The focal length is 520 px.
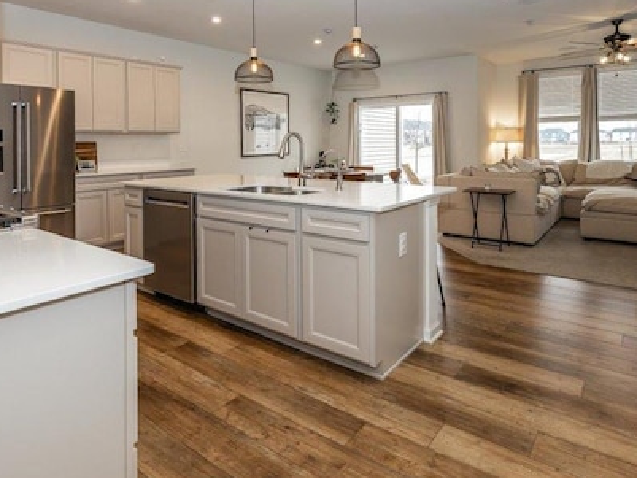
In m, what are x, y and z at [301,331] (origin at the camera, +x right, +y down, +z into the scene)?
(-0.10, 0.53, 2.97)

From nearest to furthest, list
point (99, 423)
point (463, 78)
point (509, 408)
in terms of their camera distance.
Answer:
point (99, 423) → point (509, 408) → point (463, 78)

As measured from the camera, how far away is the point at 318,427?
222cm

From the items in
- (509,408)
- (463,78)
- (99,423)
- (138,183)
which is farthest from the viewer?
(463,78)

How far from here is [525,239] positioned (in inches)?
234

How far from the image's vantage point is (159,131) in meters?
6.16

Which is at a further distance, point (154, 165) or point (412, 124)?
point (412, 124)

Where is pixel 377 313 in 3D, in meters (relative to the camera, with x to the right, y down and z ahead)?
(0.30, 0.38, 2.63)

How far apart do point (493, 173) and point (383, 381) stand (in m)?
4.22

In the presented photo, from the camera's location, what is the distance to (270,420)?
2289 millimetres

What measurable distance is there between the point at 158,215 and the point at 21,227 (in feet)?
6.94

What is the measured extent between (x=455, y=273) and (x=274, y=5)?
3.20 m

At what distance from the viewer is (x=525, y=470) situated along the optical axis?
1908mm

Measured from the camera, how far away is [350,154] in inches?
376

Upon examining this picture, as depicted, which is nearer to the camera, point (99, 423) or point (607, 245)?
point (99, 423)

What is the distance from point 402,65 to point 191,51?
364cm

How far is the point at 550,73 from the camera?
881 cm

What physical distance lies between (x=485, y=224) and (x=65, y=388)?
5.69m

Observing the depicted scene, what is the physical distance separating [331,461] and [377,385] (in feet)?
2.30

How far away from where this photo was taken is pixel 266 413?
2.34 meters

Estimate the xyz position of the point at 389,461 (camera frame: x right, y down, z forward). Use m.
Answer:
(0.28, 0.86, 1.98)

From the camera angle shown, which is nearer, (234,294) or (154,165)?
(234,294)

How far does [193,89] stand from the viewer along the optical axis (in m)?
7.00
